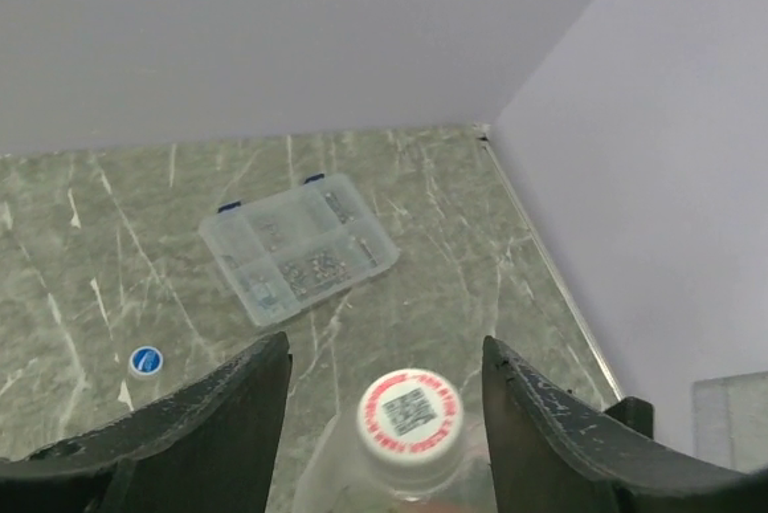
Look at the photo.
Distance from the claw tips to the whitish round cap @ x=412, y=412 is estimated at 2 cm.
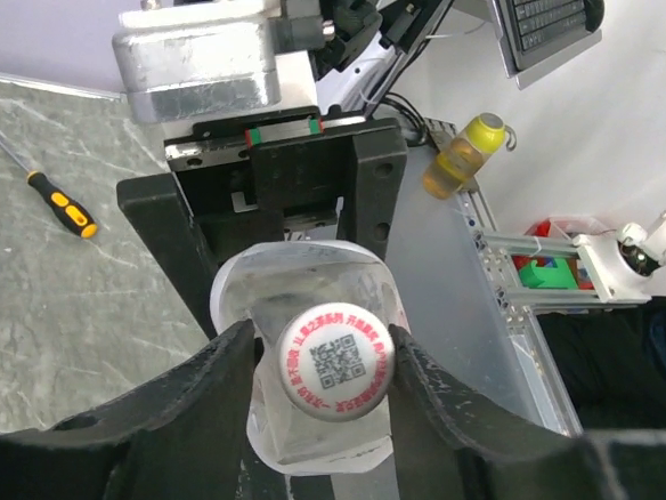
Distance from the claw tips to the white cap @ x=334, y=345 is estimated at 3 cm.
